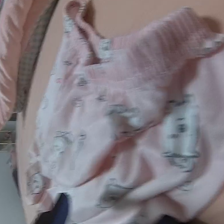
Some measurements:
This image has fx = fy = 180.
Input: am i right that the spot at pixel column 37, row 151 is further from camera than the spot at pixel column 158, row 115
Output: Yes
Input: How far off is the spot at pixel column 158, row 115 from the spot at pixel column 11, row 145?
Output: Around 2.177 m.
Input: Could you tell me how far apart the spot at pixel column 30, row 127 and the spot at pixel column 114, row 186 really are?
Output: It's about 0.579 m.
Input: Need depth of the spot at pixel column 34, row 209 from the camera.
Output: The depth is 0.533 m.
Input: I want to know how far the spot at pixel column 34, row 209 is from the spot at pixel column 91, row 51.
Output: Around 0.602 m, point to point.
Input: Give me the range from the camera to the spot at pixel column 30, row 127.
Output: Looks like 0.603 m.
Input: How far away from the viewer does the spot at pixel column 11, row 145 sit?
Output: The camera is 1.856 m from the spot at pixel column 11, row 145.
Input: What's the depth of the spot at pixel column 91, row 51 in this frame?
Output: 0.174 m or so.
